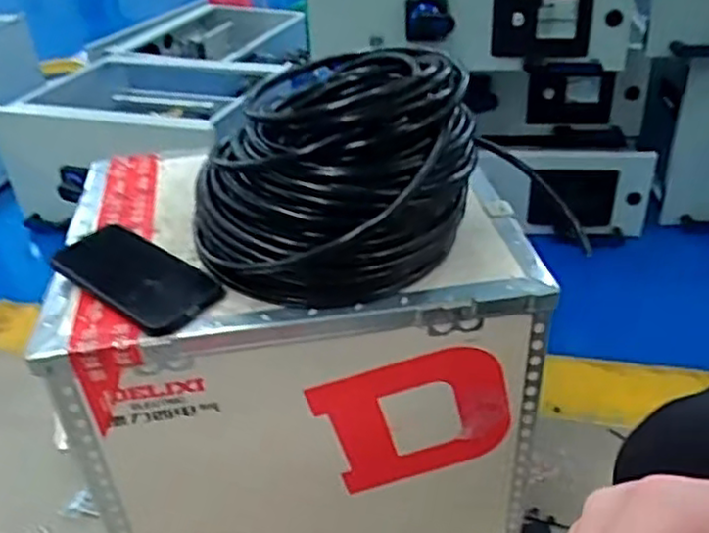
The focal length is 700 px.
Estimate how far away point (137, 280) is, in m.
0.626
